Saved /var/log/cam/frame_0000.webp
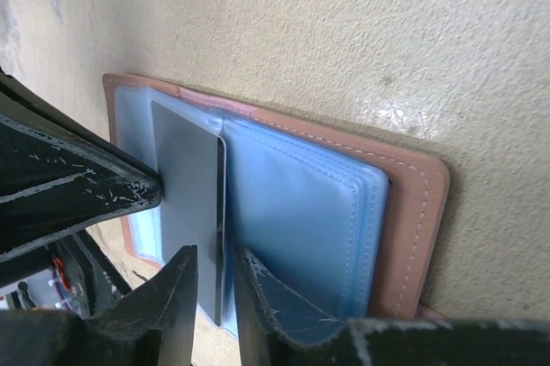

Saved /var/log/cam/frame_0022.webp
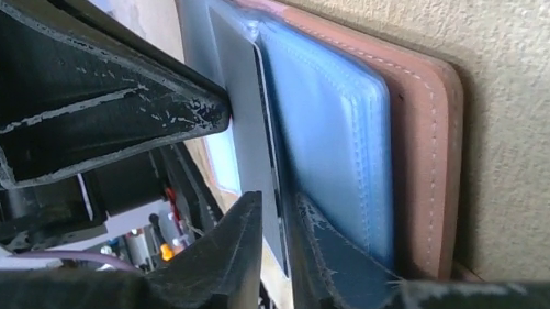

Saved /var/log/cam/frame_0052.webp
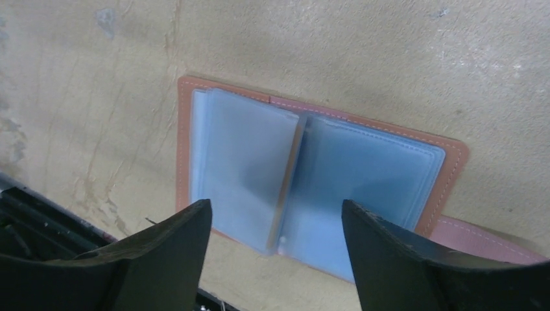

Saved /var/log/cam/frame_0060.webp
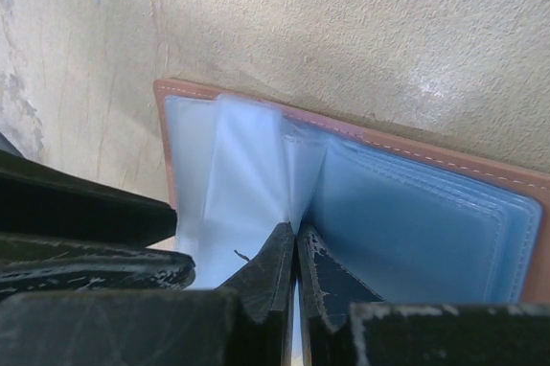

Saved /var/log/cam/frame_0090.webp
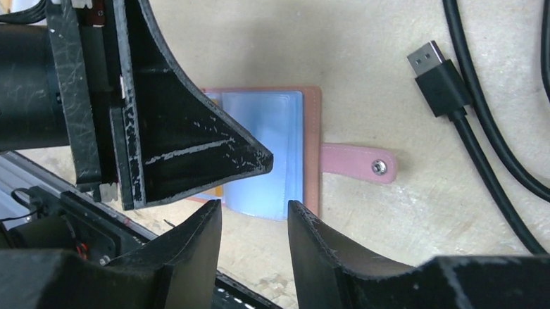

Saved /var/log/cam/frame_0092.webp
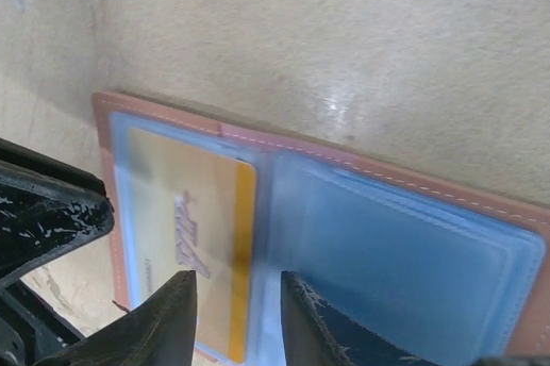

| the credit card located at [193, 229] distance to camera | 17.0 cm. |
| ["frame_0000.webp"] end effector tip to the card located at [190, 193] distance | 2.8 cm. |
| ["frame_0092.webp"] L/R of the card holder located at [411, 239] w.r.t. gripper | Right. |
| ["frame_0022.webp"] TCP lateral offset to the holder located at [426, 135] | Right 2.6 cm. |
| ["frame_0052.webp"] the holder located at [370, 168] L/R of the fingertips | Right. |
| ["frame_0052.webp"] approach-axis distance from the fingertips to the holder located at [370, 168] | 1.4 cm. |
